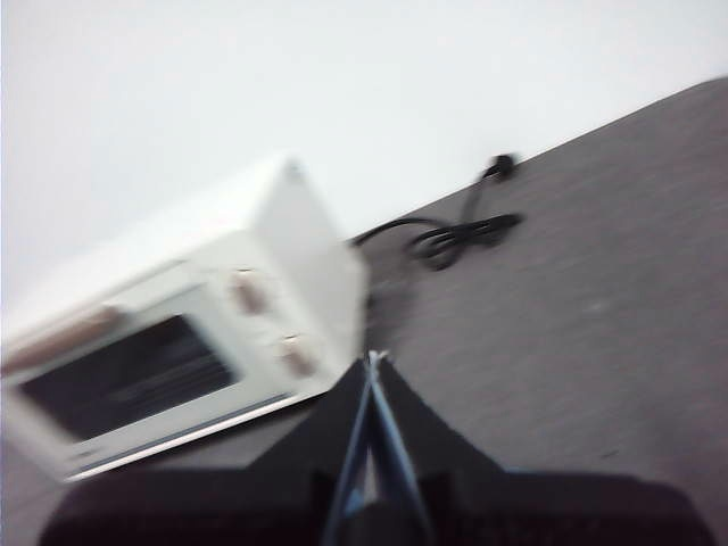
- What depth does the camera see the spot at pixel [544, 364] at in millimeters? Answer in a sentence.
- From where the picture was taken, the spot at pixel [544, 364] is about 376 mm away.
- Is distance camera to the spot at pixel [506, 83] smaller than 1000 mm? Return a boolean.
- True
- how much further back is the spot at pixel [231, 377] compared to the spot at pixel [449, 452]
(in millimeters) Answer in a sentence.
- With the spot at pixel [449, 452] set to zero depth, the spot at pixel [231, 377] sits at 346 mm.
- Estimate the camera's range to the spot at pixel [323, 438]. (in millimeters) Answer in a sentence.
- Measured from the camera, the spot at pixel [323, 438] is 87 mm away.
- So how far away from us is the spot at pixel [382, 510] in this picture in millimeters? Answer in a sentence.
- The depth at the spot at pixel [382, 510] is 97 mm.
- depth from camera for the spot at pixel [302, 356]
(in millimeters) Answer in a sentence.
- The z-distance from the camera to the spot at pixel [302, 356] is 402 mm.
- Compute the norm of the vector from the spot at pixel [382, 510] to the spot at pixel [231, 377]. (in millimeters) Answer in a sentence.
- The spot at pixel [382, 510] and the spot at pixel [231, 377] are 357 mm apart.
- Estimate the real-world distance between the spot at pixel [449, 452] and the spot at pixel [323, 438]. (in millimeters) Answer in a sentence.
- Between the spot at pixel [449, 452] and the spot at pixel [323, 438], the distance is 21 mm.
